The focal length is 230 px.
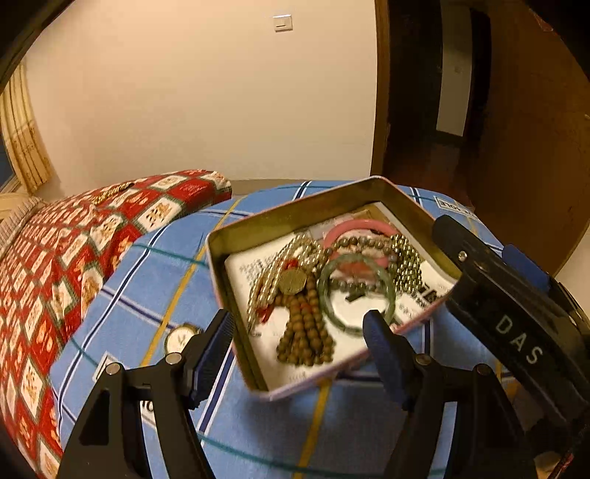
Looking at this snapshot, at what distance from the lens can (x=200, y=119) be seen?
1093mm

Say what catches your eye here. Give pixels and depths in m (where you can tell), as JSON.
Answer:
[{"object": "white-faced watch", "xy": [181, 337], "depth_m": 0.175}, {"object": "pink bangle", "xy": [357, 224]}, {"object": "open pink tin", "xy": [221, 243], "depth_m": 0.216}, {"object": "red patterned quilt", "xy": [55, 258]}, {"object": "blue plaid blanket", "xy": [159, 265], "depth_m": 0.230}, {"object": "green bangle", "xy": [356, 290]}]

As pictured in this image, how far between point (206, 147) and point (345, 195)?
132.8cm

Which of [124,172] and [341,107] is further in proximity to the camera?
[124,172]

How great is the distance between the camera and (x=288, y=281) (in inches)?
7.31

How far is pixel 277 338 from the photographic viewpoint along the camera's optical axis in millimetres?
177

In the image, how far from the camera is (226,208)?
29.2 centimetres

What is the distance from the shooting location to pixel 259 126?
1120 mm

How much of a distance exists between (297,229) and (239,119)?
1163 mm

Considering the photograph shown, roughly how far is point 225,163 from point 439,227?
1441 millimetres

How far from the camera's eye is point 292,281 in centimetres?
18.5

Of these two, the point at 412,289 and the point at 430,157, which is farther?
the point at 430,157

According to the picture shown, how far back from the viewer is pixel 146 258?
23.6 centimetres

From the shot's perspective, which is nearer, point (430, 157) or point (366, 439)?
point (366, 439)

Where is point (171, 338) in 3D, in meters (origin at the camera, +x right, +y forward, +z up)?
(-0.115, 0.175, -0.077)

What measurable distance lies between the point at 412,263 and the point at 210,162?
1.46 metres

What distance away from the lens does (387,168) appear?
1.67 m

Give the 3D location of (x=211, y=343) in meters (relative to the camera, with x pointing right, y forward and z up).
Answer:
(-0.036, 0.086, -0.038)
